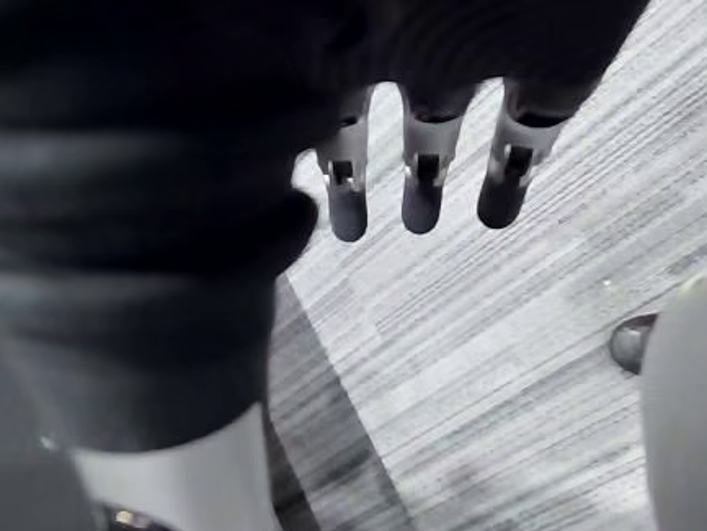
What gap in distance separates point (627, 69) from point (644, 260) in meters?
0.201

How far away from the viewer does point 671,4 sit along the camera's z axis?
498 millimetres

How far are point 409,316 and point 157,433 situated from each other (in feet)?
1.867

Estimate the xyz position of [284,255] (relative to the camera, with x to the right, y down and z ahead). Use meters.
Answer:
(-0.009, -0.001, 0.066)

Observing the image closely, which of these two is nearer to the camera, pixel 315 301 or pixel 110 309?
pixel 110 309

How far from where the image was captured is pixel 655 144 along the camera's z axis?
19.40 inches

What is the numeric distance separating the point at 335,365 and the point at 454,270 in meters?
0.212

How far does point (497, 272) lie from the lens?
1.863 feet

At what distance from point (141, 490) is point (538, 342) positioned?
0.530 meters

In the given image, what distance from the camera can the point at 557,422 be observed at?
20.40 inches

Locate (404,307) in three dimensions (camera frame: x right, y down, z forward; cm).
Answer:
(6.6, 5.5, 62.6)

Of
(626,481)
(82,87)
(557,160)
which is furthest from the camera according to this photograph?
(557,160)

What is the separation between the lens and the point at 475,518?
55.4cm

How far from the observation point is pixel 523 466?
53.3 centimetres

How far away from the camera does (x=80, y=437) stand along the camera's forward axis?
63 millimetres

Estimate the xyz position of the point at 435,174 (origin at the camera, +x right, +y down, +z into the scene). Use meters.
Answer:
(0.028, -0.031, 0.169)

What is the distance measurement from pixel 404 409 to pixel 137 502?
577 millimetres

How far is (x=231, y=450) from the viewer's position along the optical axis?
6.8 centimetres

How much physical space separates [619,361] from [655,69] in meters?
0.299

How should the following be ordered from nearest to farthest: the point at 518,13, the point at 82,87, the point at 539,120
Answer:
the point at 82,87
the point at 518,13
the point at 539,120

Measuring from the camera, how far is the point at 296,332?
0.709 m

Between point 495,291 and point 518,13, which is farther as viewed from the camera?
point 495,291

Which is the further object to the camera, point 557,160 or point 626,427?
point 557,160
